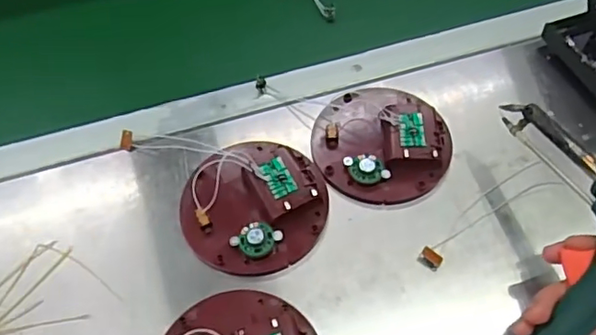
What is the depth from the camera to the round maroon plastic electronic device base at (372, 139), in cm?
50.6
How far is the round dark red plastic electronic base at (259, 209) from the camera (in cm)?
46.9
